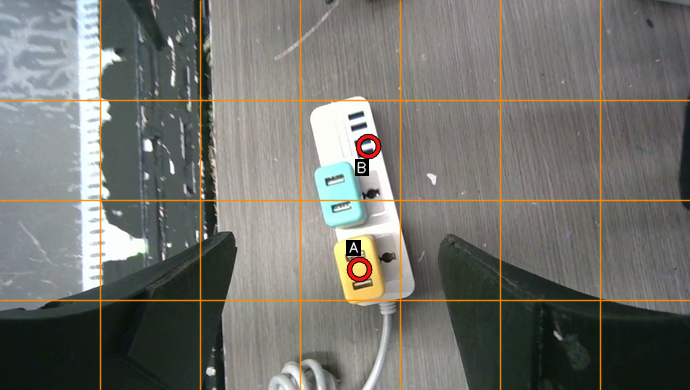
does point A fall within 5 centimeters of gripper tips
no
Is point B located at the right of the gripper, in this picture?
yes
